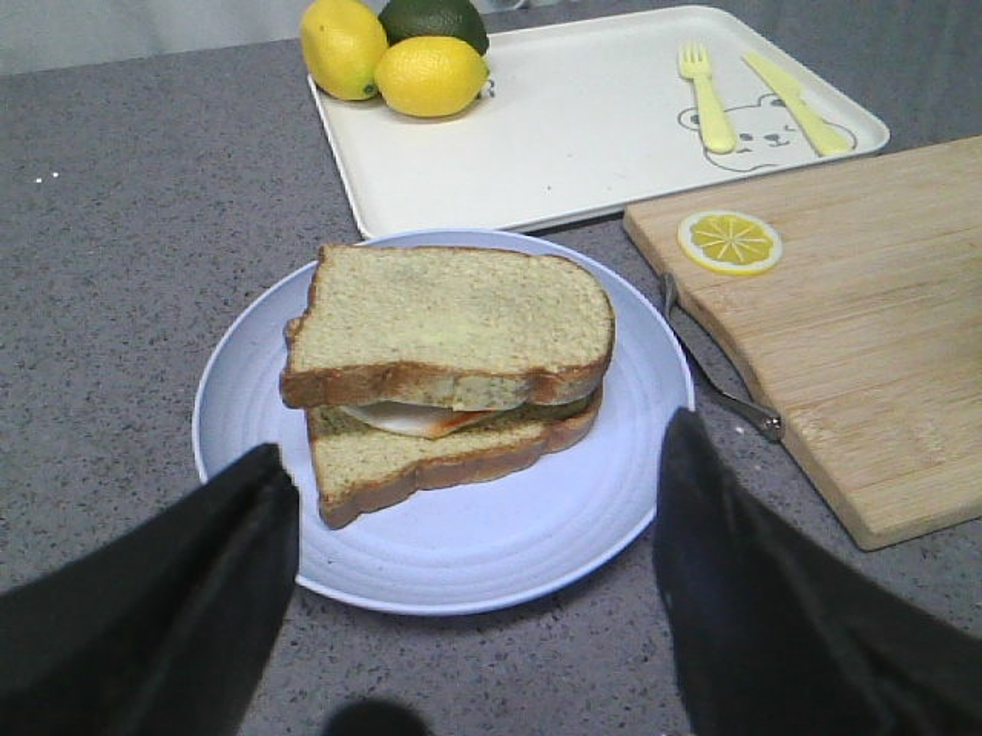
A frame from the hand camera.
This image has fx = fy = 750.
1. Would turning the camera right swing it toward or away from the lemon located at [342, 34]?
away from
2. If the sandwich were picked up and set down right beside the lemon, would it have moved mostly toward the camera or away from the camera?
away from the camera
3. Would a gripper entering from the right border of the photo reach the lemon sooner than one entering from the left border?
no
